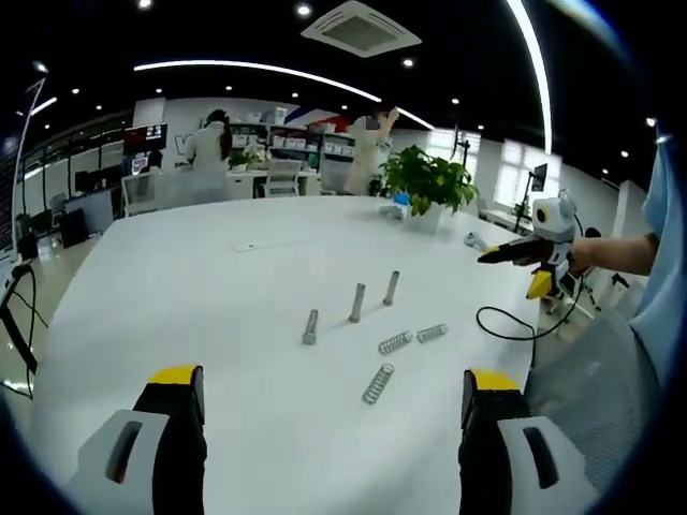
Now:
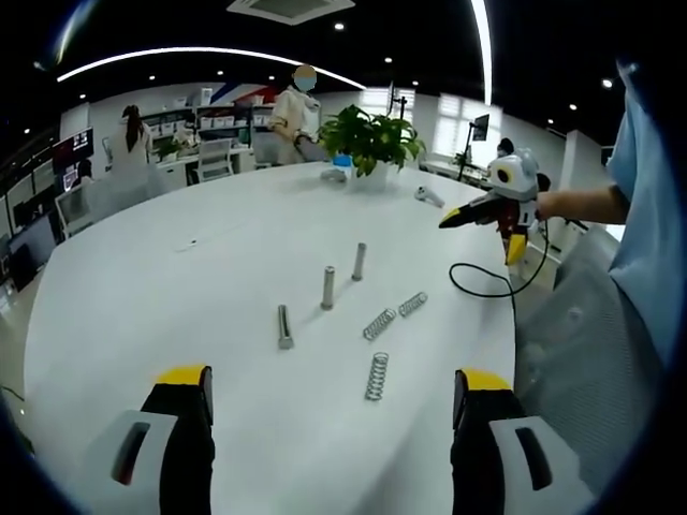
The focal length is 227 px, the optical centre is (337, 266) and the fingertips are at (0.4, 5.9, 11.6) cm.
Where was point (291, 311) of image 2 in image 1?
[320, 317]
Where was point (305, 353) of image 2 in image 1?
[324, 354]
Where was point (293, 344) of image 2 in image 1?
[315, 343]
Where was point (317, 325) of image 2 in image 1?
[340, 333]
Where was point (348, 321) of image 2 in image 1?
[368, 335]
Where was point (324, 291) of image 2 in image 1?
[354, 306]
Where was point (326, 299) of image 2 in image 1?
[354, 313]
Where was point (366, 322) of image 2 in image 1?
[384, 338]
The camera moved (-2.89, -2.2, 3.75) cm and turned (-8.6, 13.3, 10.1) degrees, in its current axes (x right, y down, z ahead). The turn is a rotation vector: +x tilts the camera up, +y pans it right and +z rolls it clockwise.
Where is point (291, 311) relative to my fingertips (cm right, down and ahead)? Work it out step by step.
Match in image 1: (320, 317)
Lens distortion: small
Corrected for the turn = (320, 317) rotated by (8.6, -13.3, -10.1) degrees = (273, 290)
Shift in y = 290 − 311 = -21 px
Pixels from centre = 290 − 266 = 24 px
Depth = (focal length × move down − pixels from centre × move ahead) / shift = (227 × (-2.2) − 24 × 3.75) / (-21) = (-499.4 − 90) / (-21) = -589.4 / (-21) = 28.1 cm
Right of the camera ≈ -5.9 cm
Down from the camera ≈ 5.7 cm
Offset = (right, down, depth) − fingertips = (-5.9, 5.7, 28.1) − (0.4, 5.9, 11.6) = (-6.3, -0.2, 16.5) cm
Between the fingers? no
